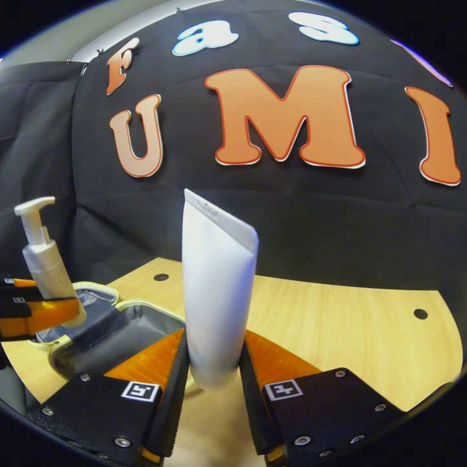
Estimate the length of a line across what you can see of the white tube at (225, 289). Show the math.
Physical size ≈ 3.1 cm
Endpoints: (183, 289), (251, 289)
Size in pixels = 251 − 183 = 68 px
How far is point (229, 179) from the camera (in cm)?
48.0
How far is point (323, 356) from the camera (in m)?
0.294
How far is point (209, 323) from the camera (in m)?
0.091
